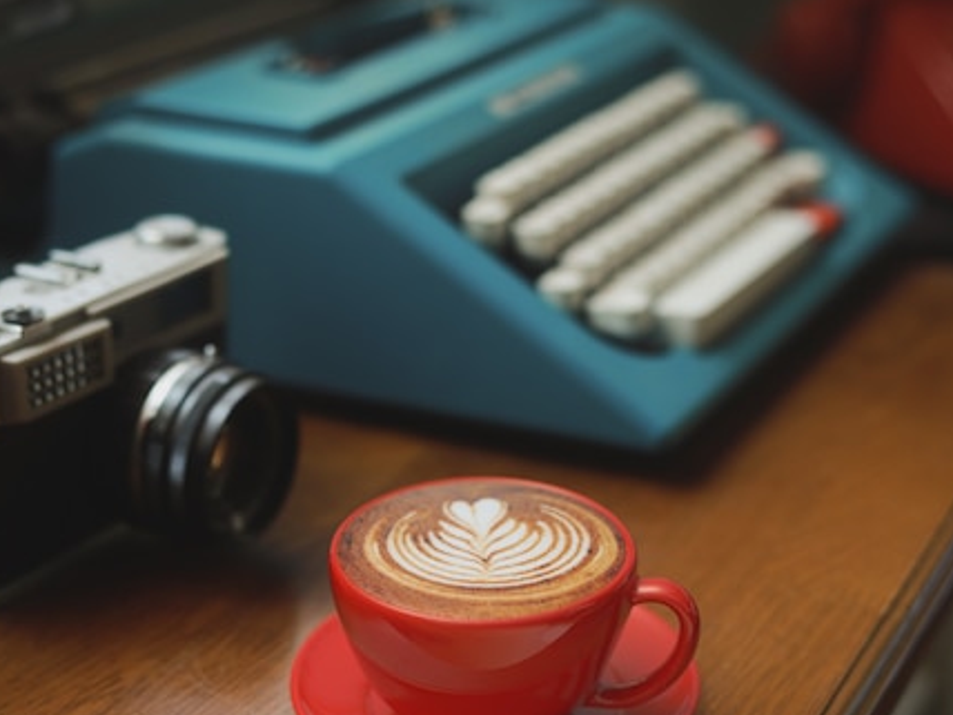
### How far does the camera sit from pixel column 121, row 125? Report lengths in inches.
45.5 in.

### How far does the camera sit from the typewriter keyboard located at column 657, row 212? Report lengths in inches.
46.9 in.

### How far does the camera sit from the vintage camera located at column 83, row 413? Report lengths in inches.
38.7 in.

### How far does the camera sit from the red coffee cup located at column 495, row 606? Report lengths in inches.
33.8 in.

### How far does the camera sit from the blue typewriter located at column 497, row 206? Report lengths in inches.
44.6 in.

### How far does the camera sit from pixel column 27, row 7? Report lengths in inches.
46.7 in.

